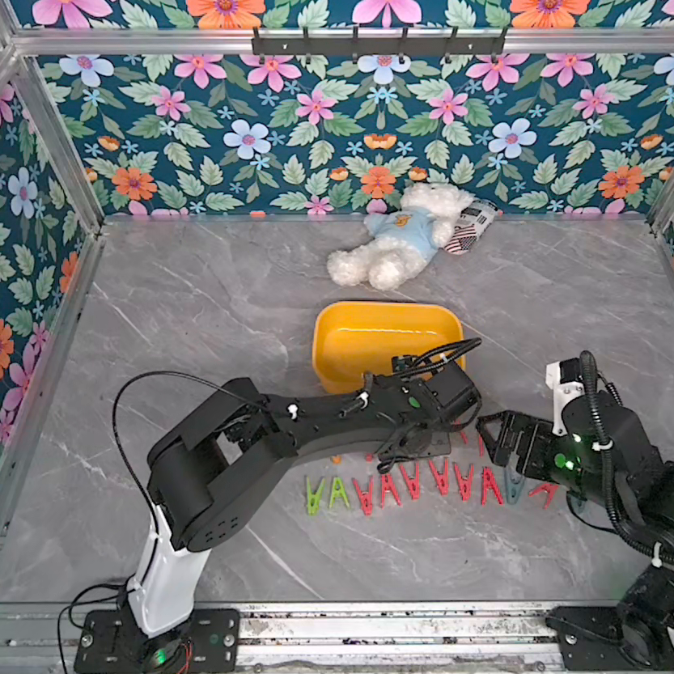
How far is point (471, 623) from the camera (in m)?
0.771
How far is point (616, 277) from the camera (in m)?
1.133
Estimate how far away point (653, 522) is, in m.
0.543
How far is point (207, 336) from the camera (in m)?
1.051
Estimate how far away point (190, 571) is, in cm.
58.1
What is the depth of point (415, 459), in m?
0.817
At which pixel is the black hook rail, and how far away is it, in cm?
(304, 44), 93.7 cm
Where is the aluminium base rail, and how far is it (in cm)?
(332, 638), 76.5 cm
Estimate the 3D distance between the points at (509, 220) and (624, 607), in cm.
74.7
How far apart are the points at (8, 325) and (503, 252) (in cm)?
90.5
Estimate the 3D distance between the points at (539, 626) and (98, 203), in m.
1.085
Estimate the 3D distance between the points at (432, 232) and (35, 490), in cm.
75.7
